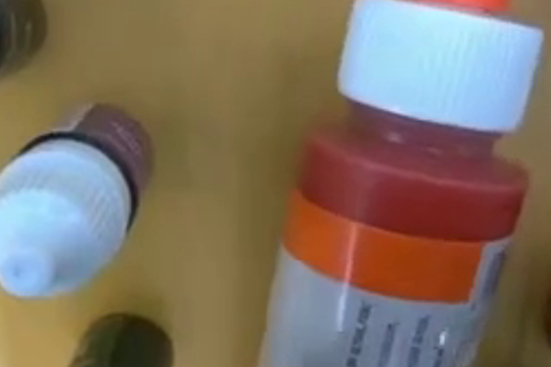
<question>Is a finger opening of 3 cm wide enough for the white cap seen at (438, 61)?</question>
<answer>Yes.</answer>
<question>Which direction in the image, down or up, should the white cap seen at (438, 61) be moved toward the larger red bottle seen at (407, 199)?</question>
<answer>Down.</answer>
